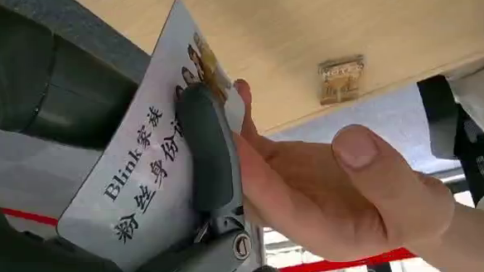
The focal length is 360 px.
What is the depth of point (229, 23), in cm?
38.1
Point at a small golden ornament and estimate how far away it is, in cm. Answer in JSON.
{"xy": [340, 78], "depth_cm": 46.7}
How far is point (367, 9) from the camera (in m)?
0.371
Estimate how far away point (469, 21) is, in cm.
38.8
